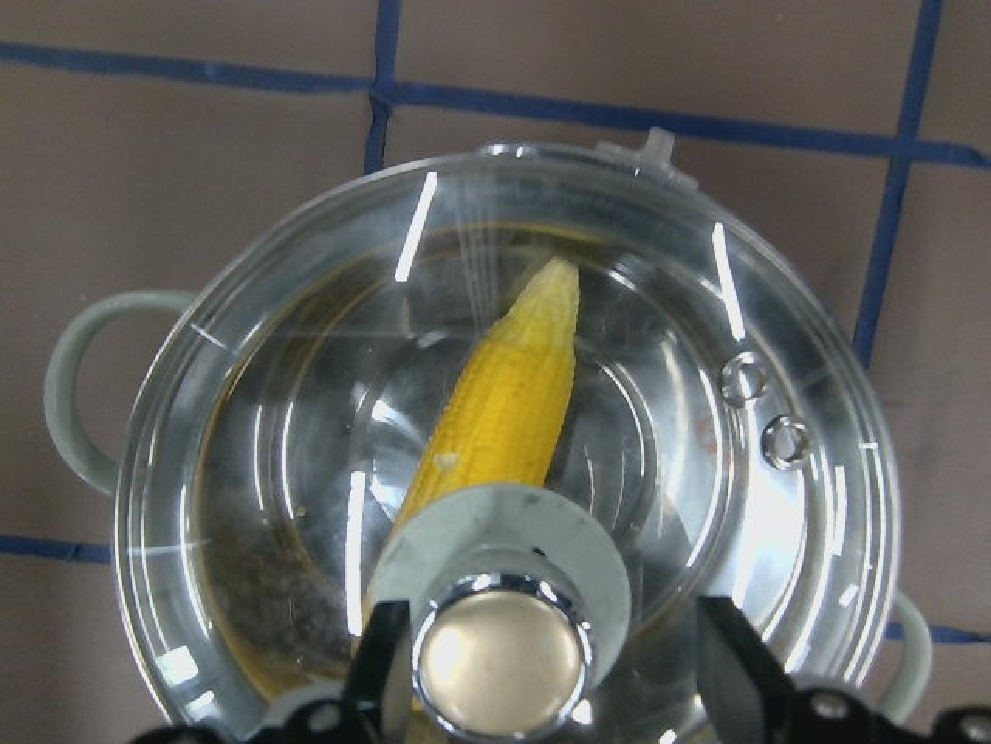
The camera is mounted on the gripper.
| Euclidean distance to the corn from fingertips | 10.9 cm. |
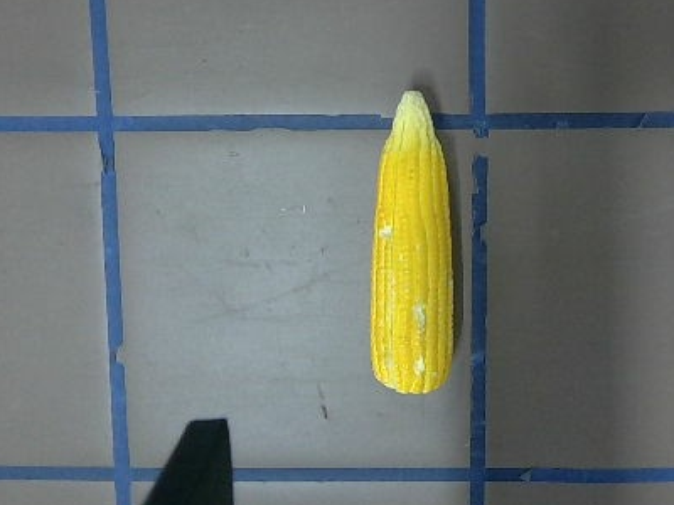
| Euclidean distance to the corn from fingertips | 29.3 cm. |
